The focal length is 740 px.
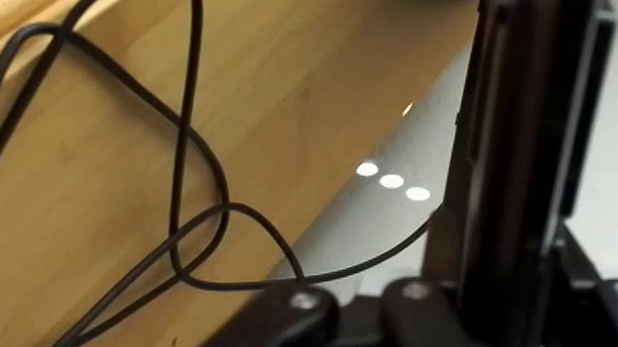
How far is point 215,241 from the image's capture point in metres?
0.359

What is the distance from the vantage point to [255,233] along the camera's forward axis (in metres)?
0.395

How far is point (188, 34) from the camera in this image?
278 millimetres

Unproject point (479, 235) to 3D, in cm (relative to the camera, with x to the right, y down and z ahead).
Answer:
(2.7, 1.0, 11.5)

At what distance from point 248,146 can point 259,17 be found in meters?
0.066

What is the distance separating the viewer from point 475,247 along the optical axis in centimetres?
11.6

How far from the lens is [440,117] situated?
1.858 feet

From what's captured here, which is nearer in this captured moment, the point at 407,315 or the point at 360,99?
the point at 407,315

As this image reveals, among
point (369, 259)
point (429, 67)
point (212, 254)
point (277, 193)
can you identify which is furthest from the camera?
point (429, 67)

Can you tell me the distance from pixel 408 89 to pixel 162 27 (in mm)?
269

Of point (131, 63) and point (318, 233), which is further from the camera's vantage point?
point (318, 233)

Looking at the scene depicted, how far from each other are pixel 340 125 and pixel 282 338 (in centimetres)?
32.9

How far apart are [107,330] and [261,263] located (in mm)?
120

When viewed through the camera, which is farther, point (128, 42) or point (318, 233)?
point (318, 233)

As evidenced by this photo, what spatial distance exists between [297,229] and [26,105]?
0.237 meters

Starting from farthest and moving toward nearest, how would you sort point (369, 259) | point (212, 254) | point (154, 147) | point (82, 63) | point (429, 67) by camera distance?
point (429, 67), point (369, 259), point (212, 254), point (154, 147), point (82, 63)

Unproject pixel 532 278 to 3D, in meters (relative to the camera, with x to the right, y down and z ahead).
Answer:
(0.034, 0.016, 0.112)

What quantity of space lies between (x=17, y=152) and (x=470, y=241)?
16.4cm

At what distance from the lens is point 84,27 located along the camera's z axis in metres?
0.235

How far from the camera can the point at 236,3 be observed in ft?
0.970

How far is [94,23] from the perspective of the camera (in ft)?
0.778

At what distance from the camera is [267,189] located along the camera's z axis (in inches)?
15.25

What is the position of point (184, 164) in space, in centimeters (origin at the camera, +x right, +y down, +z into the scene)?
(-5.1, -0.4, 31.1)
